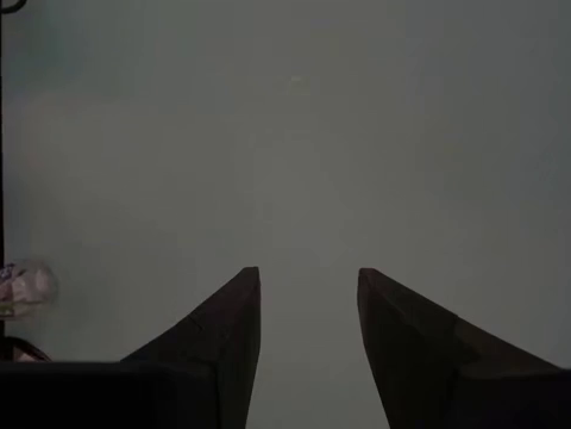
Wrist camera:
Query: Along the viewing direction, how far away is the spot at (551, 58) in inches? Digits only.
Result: 8.8
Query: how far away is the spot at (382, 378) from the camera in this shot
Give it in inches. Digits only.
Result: 3.5
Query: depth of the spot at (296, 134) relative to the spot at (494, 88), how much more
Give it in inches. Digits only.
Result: 2.2
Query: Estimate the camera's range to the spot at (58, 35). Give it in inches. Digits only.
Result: 14.5
